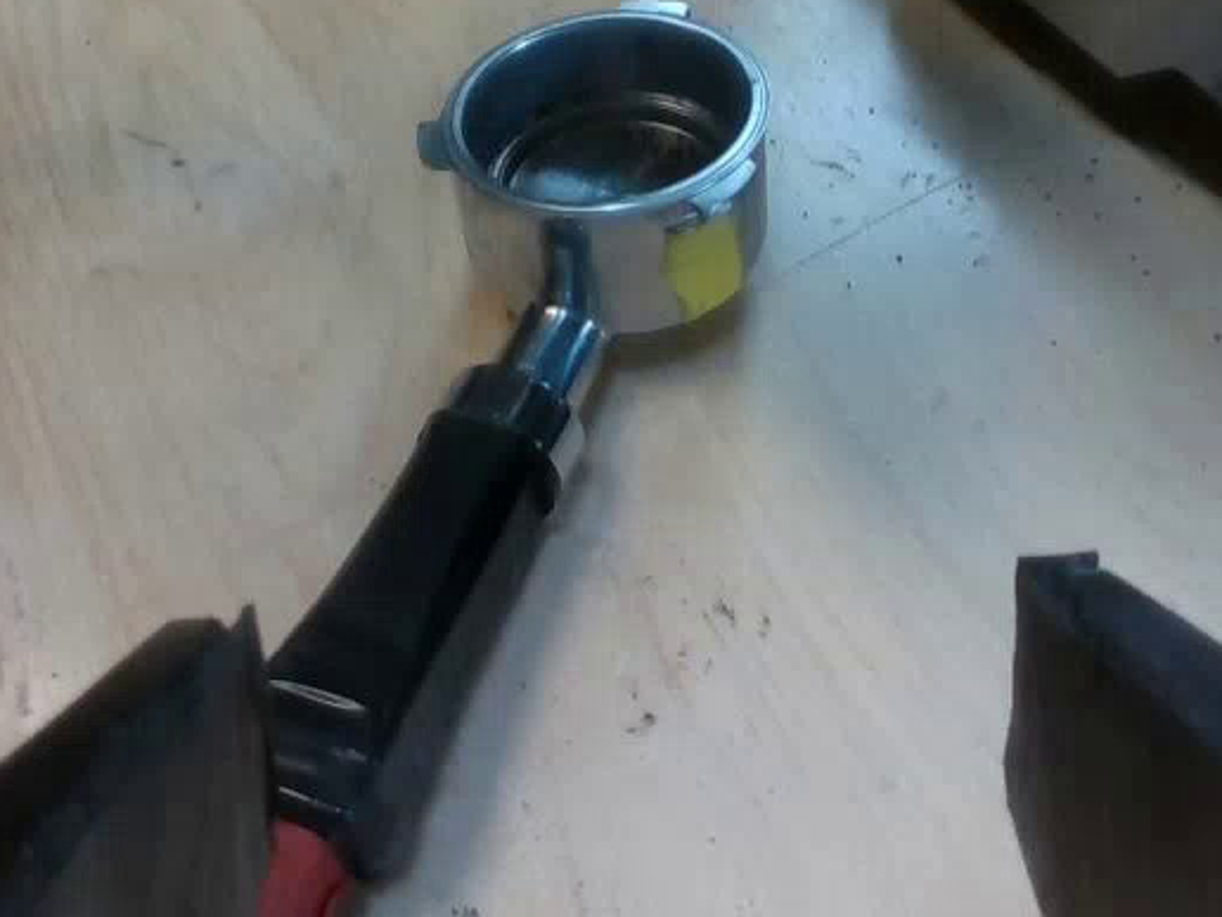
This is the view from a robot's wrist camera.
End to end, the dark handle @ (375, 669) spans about 7 centimeters.
